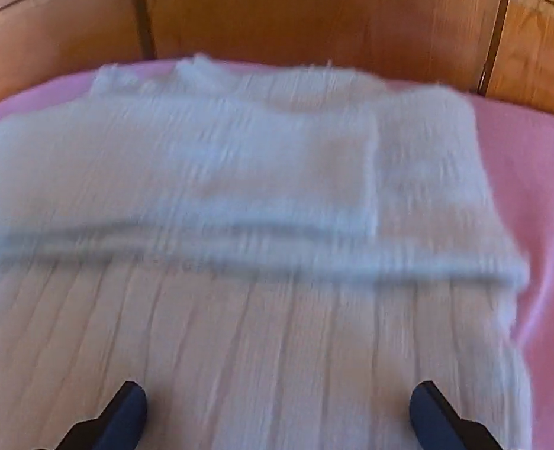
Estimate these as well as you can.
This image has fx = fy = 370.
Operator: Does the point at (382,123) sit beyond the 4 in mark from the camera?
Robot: yes
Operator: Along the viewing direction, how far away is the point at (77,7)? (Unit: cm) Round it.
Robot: Depth: 34 cm.
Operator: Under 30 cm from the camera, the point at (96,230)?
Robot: yes
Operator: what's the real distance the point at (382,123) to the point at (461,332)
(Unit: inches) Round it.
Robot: approx 5 in
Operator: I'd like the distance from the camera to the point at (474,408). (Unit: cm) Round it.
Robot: 11 cm from the camera.
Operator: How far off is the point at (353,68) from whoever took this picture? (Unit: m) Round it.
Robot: 0.40 m or so.
